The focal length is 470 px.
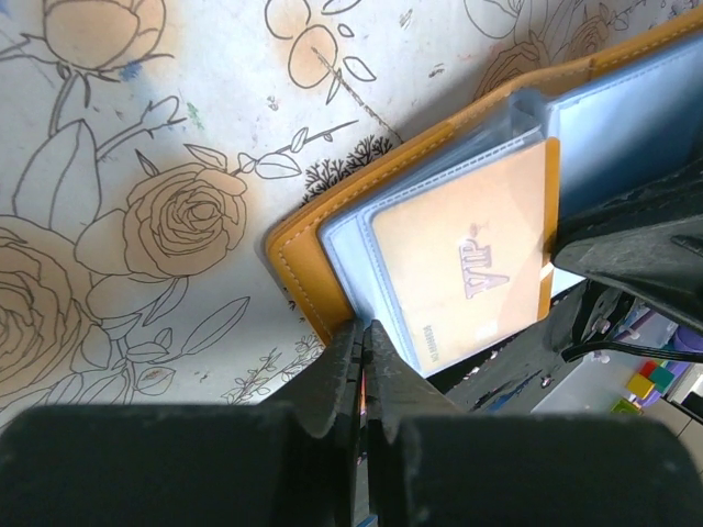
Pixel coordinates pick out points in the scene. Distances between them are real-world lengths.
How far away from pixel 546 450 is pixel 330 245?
90mm

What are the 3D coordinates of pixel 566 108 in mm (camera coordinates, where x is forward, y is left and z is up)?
(122, -56, 41)

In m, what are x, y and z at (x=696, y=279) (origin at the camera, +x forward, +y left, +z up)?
(0.151, -0.114, -0.005)

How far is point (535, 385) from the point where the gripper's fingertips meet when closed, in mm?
220

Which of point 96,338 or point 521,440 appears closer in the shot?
point 521,440

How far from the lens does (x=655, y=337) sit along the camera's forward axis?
0.514m

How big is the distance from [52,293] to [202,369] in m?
0.043

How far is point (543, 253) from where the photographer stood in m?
0.152

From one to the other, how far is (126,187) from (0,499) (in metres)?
0.066

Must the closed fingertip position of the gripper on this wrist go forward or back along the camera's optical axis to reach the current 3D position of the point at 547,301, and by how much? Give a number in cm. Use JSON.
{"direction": "forward", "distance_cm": 2.3}

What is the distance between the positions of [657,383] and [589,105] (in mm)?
693

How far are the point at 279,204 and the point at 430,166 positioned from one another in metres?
0.038

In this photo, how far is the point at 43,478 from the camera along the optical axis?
0.102ft

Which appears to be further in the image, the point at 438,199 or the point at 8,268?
the point at 438,199

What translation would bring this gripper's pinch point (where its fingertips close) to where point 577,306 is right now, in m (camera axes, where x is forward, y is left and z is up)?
(0.151, -0.144, -0.008)

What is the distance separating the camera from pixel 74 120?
0.251 feet

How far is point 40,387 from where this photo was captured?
0.096 meters

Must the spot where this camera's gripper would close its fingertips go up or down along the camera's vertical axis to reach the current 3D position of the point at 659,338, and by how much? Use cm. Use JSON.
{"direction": "down", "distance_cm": 6.6}

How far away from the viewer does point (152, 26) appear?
0.253 feet

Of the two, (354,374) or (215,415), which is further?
(354,374)

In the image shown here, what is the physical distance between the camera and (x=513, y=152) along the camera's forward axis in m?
0.121

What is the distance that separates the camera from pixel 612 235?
0.448 ft

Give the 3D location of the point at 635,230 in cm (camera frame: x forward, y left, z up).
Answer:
(13.4, -8.3, 1.0)

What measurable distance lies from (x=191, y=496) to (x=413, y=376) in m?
0.069

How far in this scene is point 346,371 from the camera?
97 millimetres

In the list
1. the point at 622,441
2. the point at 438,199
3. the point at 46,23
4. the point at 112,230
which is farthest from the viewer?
the point at 438,199

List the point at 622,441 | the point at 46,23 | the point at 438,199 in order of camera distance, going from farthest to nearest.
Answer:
the point at 438,199, the point at 46,23, the point at 622,441
